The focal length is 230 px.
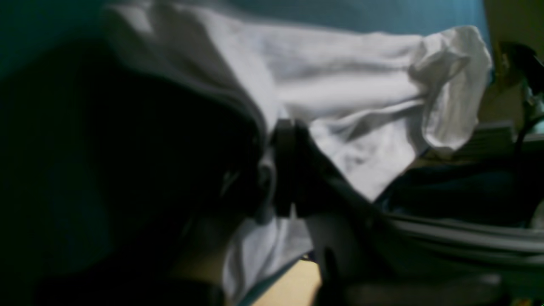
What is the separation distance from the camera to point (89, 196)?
0.121 metres

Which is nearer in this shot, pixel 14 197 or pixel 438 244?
pixel 14 197

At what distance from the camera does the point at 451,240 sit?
299 mm

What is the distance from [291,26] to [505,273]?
0.342 m

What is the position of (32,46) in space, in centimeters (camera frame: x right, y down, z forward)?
(-11.3, -5.1, 10.5)

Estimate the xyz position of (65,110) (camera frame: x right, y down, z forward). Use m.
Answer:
(-0.105, -0.023, 0.114)

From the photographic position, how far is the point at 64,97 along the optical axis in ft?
0.371

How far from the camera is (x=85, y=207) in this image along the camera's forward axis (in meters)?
0.120

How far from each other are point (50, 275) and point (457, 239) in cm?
39.6

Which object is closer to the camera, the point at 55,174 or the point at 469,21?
the point at 55,174

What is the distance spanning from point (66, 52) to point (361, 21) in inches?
11.52

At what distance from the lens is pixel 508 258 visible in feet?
0.816

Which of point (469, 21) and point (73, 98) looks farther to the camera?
point (469, 21)

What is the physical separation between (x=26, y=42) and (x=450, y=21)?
727 mm

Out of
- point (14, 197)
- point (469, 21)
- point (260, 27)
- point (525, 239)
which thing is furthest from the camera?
point (469, 21)

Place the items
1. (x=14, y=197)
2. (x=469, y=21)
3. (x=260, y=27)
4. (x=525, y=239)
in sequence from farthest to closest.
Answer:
(x=469, y=21) > (x=525, y=239) > (x=260, y=27) > (x=14, y=197)

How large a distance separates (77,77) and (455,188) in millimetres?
1082

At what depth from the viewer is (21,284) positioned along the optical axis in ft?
0.343

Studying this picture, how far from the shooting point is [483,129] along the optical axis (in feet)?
2.659

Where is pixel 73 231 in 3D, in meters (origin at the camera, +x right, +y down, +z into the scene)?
(-0.104, 0.039, 0.117)

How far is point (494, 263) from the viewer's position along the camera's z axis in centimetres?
25.3

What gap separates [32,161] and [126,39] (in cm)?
7.5

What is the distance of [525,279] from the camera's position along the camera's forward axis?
23.5cm
